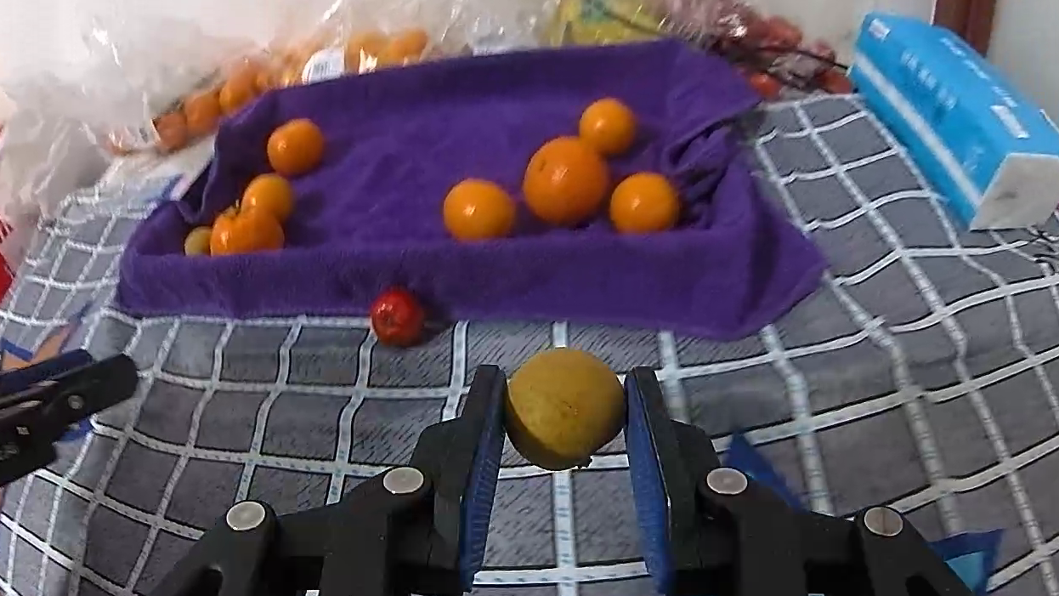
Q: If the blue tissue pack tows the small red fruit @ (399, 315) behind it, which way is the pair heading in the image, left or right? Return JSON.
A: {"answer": "right"}
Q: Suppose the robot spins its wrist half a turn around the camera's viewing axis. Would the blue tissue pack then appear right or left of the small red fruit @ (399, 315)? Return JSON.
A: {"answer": "left"}
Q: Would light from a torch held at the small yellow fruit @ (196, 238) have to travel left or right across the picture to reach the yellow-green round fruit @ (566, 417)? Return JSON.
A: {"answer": "right"}
